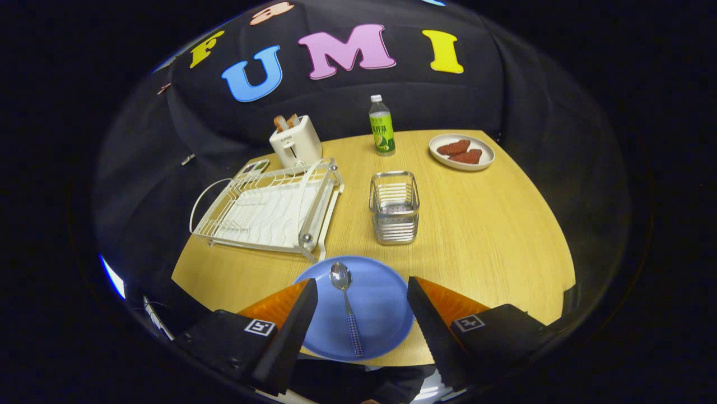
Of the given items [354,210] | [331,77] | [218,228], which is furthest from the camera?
[331,77]

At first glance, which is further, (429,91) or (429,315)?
(429,91)

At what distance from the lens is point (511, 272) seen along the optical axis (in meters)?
0.21

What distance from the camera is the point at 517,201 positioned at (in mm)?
310

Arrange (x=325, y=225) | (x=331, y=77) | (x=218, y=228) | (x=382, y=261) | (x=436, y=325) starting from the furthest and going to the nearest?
(x=331, y=77), (x=218, y=228), (x=325, y=225), (x=382, y=261), (x=436, y=325)

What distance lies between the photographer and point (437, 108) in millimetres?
636

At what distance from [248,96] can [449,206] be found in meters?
0.93

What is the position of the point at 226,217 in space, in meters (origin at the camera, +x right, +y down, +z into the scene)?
(-0.452, 0.033, 0.484)

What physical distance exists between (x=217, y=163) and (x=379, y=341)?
4.061 ft

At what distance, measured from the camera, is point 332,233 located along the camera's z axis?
36.9cm

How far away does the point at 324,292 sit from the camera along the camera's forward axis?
0.27 meters

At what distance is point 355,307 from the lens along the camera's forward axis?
247 mm

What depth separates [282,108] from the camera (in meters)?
0.64

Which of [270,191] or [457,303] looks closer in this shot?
[457,303]

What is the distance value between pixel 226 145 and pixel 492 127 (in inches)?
56.82

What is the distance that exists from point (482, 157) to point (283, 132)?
596 millimetres

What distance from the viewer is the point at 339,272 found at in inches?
10.86

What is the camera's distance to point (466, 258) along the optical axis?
0.26 m

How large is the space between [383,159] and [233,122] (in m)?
0.80

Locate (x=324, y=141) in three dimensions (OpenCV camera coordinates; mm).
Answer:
(-182, -361, 783)

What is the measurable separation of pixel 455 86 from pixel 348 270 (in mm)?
869

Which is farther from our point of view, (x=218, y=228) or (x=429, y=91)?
(x=429, y=91)

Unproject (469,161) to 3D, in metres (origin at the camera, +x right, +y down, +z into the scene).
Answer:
(0.286, -0.148, 0.419)
